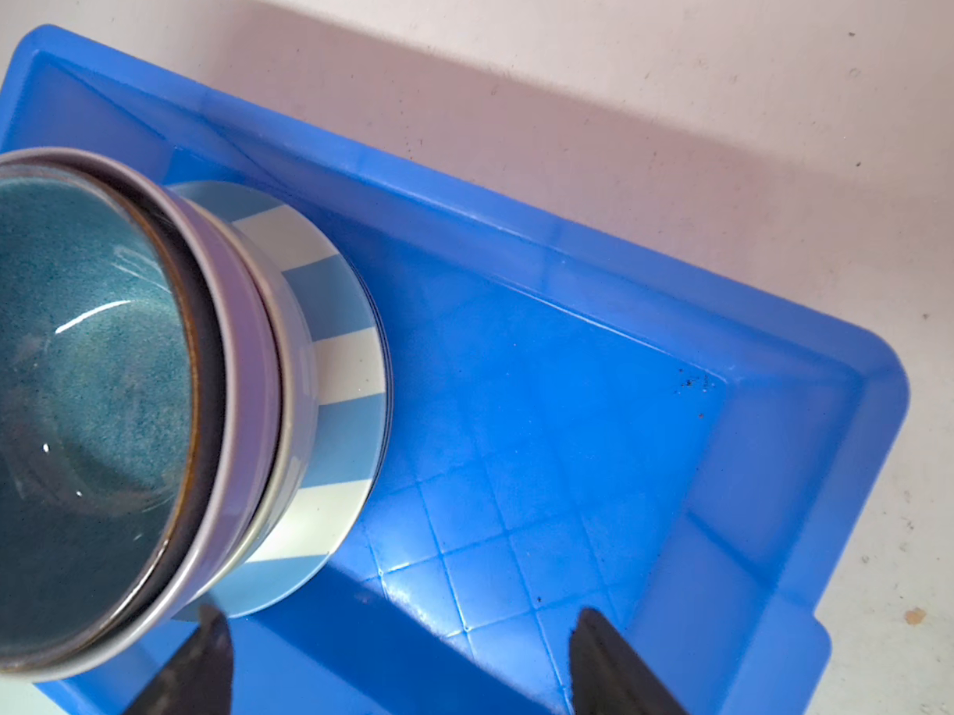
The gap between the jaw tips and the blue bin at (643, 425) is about 19.2 centimetres.
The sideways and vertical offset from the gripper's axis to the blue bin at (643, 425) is 11.6 centimetres right and 5.8 centimetres down.
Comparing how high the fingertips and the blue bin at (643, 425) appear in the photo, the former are lower.
